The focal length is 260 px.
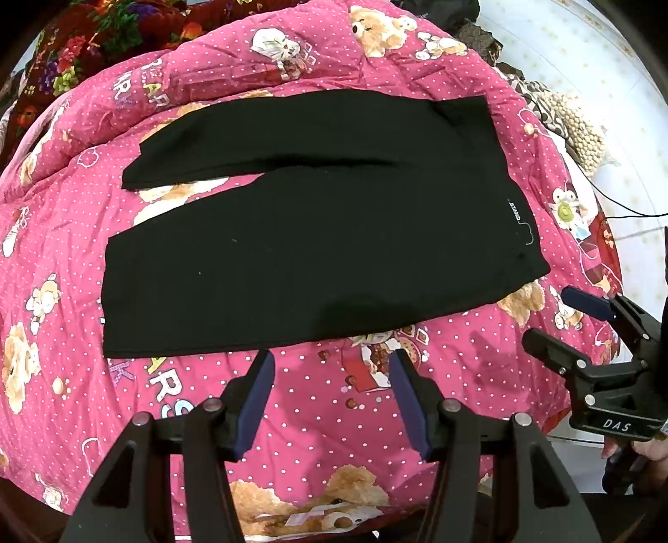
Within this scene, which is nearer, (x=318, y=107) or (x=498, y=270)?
(x=498, y=270)

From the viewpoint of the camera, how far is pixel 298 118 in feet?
1.009

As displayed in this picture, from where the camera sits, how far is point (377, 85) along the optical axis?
349 mm

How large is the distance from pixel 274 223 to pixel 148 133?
30.7cm

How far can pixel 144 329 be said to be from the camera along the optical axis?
0.219 metres

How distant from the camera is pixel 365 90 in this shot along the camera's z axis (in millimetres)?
344

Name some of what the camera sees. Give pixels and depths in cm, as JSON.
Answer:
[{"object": "pink teddy-bear quilt", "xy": [341, 432], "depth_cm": 21.3}]

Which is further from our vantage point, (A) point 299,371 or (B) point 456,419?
(A) point 299,371

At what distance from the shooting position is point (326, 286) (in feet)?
0.809

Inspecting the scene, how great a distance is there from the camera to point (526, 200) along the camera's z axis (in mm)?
317

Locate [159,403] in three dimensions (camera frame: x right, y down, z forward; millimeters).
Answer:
(-174, 119, 198)

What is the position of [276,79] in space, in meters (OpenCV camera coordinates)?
(-0.095, -0.361, 0.333)

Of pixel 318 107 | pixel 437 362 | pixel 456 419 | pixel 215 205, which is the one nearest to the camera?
pixel 456 419

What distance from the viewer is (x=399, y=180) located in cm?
29.4

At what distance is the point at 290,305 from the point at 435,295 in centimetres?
15.2

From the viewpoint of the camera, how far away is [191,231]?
25.3 cm

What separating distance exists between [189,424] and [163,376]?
0.198 metres

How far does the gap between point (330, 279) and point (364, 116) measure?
266mm
